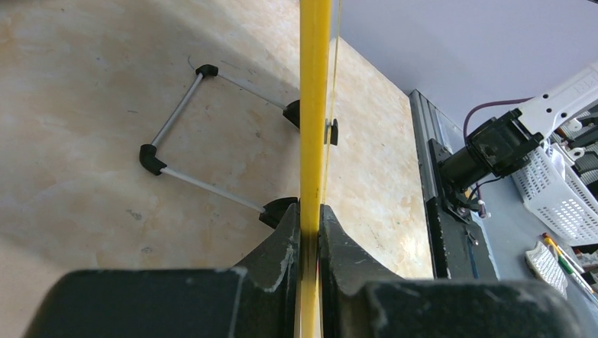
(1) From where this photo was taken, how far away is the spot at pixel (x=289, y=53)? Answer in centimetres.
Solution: ~49.8 centimetres
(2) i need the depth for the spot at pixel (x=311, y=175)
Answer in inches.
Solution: ~3.7 inches
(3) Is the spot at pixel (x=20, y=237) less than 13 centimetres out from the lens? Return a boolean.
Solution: False
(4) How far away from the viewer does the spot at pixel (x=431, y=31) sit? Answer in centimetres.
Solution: ~72.4 centimetres
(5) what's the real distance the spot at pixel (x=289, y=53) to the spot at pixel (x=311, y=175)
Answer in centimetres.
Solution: ~44.0 centimetres
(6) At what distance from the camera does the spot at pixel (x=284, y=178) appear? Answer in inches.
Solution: ~12.9 inches
